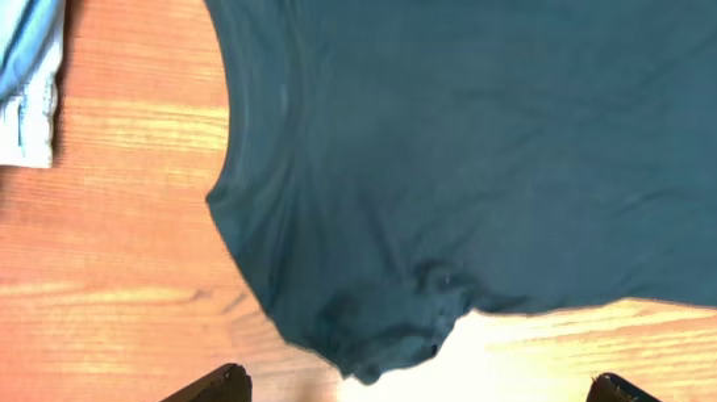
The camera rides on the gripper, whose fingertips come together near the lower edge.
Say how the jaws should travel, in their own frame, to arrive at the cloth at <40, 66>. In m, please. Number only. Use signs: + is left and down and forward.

0.293, -0.048, 0.278

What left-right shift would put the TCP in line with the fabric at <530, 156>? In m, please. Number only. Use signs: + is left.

-0.102

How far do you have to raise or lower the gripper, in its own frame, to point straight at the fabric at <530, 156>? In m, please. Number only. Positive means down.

0.037

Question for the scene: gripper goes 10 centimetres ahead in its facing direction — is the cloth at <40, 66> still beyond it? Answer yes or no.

yes

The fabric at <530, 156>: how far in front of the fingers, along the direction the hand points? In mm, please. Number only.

326

